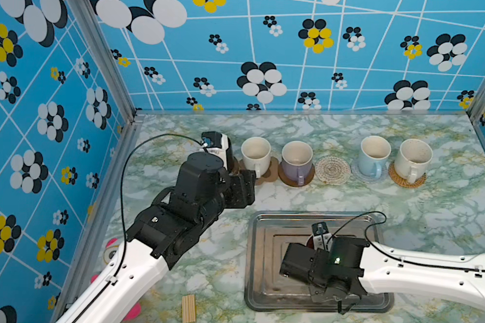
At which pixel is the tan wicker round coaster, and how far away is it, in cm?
(393, 174), 106.3 cm
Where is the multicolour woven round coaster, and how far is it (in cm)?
(331, 170), 107.3 cm
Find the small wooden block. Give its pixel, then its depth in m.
(188, 302), 0.827 m
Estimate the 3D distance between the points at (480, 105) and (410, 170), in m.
0.432
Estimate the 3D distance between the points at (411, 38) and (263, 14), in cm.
43.9
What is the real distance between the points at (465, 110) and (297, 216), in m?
0.736
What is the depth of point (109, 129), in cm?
115.0
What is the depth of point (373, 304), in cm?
83.7
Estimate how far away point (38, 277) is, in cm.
82.1
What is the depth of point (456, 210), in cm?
99.4
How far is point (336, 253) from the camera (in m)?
0.564
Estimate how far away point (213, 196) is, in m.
0.572
